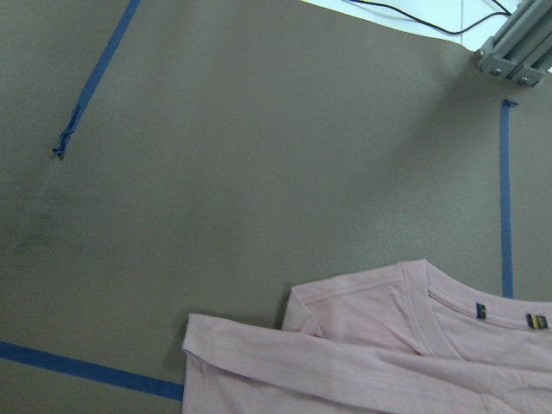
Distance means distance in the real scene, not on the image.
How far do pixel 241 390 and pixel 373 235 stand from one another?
0.16 m

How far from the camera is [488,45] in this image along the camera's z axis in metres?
0.42

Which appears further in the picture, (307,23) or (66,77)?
(307,23)

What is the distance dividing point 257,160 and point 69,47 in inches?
7.98

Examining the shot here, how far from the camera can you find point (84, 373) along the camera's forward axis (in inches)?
10.60

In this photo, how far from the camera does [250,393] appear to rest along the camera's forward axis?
27.9 cm

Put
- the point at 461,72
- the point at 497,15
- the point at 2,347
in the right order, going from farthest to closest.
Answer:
the point at 497,15, the point at 461,72, the point at 2,347

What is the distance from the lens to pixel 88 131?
0.34 metres

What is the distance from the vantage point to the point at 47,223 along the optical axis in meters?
0.30

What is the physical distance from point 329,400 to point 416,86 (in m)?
0.32

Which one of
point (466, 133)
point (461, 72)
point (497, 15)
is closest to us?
point (466, 133)

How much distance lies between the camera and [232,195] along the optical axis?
33.8 cm

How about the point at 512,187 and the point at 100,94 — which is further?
the point at 512,187

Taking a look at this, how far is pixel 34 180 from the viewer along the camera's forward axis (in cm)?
31.5

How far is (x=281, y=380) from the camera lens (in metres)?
0.28

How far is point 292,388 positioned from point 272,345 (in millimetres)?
33

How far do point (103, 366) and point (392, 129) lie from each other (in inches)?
12.52

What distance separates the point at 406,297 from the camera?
326 mm

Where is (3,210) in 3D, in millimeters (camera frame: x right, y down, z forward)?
(-206, 1, 302)

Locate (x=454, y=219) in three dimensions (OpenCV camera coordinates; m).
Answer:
(0.161, 0.009, 0.364)

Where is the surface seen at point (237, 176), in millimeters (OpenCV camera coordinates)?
(-33, -28, 345)

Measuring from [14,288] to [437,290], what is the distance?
1.061 feet

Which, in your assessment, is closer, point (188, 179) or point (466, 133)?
point (188, 179)
